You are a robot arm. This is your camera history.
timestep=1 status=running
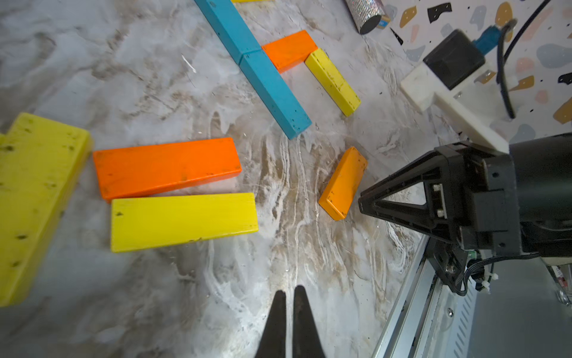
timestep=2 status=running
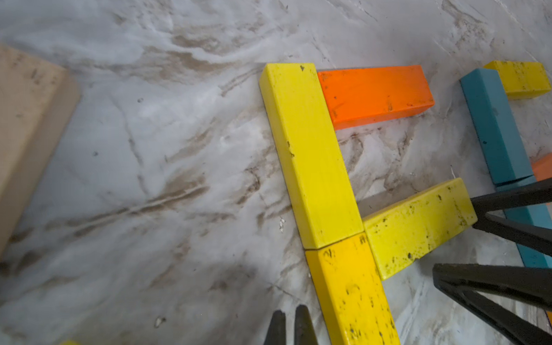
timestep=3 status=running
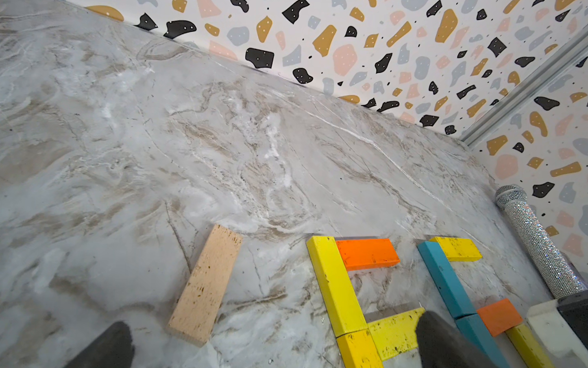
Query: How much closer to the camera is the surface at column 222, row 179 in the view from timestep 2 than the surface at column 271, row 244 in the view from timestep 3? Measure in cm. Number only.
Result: 16.8
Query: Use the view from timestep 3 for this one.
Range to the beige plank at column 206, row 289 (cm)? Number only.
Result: 20.6
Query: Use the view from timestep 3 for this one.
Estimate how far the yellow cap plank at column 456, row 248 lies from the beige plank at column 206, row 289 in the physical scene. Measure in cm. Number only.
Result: 36.9
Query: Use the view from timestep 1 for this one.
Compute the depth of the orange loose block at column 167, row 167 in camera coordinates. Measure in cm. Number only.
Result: 13.5
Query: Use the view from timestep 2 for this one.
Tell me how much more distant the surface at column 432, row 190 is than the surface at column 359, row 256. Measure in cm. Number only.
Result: 3.1
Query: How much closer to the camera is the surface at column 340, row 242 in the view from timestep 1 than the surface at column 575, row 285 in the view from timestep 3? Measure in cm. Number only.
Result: 28.4
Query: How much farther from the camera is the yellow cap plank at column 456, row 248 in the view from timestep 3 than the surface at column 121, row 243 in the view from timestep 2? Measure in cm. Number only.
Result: 33.3
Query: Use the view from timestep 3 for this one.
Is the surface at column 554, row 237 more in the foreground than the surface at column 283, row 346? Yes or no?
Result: no
